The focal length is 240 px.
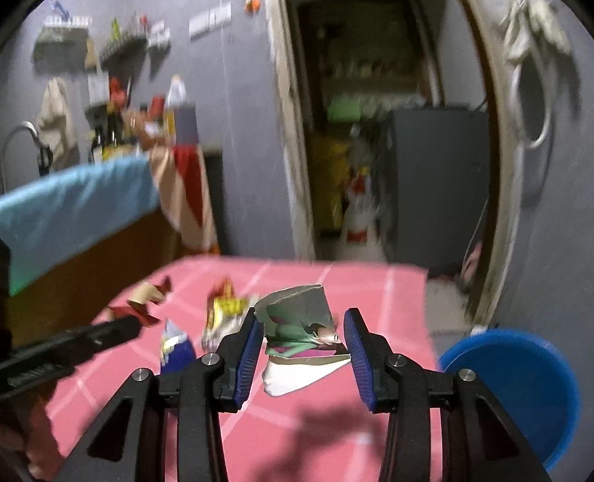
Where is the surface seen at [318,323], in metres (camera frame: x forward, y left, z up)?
(0.128, -0.012, -0.046)

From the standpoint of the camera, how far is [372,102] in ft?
5.24

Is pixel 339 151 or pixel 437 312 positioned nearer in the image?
pixel 437 312

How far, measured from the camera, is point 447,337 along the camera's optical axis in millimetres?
758

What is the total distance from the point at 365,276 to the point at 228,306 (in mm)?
199

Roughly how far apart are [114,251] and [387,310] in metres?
0.46

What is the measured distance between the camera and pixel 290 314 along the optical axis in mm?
127

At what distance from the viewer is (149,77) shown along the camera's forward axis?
0.65 metres

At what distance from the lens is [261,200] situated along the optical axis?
2.485ft

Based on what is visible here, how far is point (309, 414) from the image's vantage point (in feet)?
0.52

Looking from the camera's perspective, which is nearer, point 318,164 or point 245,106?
point 245,106

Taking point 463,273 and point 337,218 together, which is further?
point 337,218

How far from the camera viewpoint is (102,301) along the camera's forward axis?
321 mm

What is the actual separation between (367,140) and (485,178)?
2.751ft

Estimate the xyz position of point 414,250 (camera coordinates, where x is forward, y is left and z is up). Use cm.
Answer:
(105.6, -56.1, -4.4)

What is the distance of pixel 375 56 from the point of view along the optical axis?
1.43m

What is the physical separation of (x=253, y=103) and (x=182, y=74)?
0.33m
